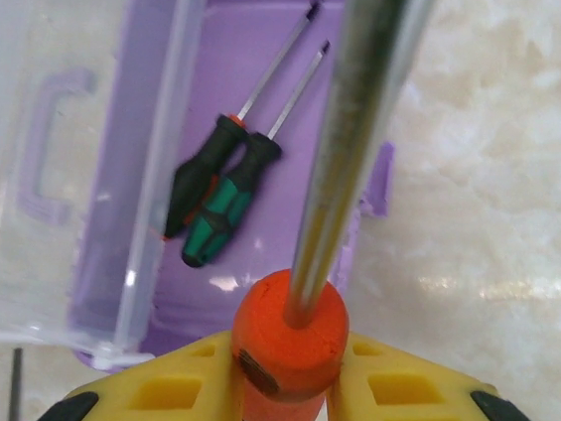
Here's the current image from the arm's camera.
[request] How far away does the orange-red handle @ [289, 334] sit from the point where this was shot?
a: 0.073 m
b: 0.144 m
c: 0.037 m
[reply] a
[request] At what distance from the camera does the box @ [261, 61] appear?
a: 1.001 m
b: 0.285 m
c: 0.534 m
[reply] b
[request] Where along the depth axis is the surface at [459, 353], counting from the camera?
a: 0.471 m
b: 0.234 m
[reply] b
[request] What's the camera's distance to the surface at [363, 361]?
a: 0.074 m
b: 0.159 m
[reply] a
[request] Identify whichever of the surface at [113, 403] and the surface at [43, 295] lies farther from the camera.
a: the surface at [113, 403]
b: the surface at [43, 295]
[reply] b
